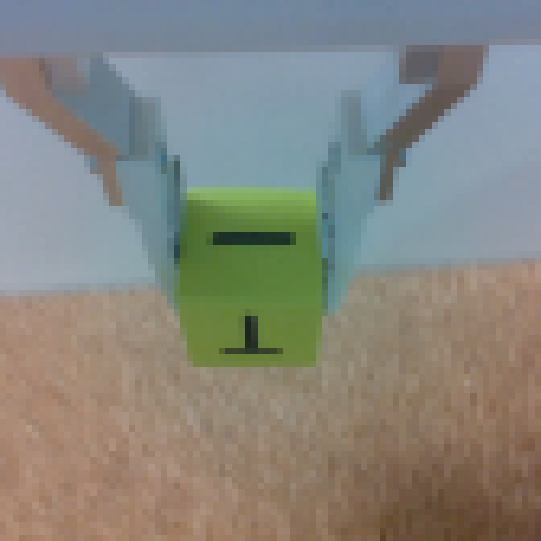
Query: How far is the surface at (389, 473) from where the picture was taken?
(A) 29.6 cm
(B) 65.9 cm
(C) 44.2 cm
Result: A
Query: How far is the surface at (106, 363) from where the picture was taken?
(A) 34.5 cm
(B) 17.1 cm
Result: A
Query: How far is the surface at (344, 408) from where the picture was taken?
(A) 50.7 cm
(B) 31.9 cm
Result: B
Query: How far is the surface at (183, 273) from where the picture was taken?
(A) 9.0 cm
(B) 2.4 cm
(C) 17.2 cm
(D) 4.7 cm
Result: C
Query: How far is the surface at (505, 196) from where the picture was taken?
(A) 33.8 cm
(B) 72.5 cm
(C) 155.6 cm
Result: A
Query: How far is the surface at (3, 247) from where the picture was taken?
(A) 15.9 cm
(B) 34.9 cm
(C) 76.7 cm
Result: B
